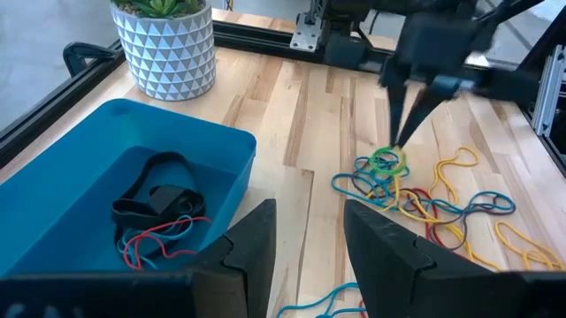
1. Depth to the bin @ x=107, y=222, please. (Unit: centimeters)
around 29.8 centimeters
2. Measure how much further back point x=42, y=24 is relative to point x=96, y=224. (Unit: centimeters)
around 198.4 centimeters
3. Is distance camera to point x=148, y=151 smaller than 20 centimeters?
no
